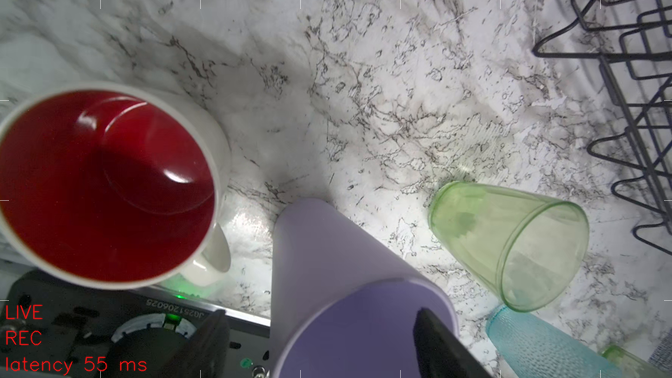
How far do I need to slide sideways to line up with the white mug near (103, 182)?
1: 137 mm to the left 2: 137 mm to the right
1: 137 mm to the left
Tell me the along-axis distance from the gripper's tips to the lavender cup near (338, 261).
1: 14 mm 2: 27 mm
2: 27 mm
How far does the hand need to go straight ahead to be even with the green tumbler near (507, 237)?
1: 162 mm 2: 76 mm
2: 76 mm
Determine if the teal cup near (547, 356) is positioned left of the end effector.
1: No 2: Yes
1: No
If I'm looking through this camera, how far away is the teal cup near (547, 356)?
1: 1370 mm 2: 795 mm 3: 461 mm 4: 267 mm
4: 267 mm
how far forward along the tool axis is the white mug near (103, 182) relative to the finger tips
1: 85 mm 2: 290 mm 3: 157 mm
1: 85 mm
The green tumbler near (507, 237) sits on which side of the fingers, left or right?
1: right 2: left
1: right
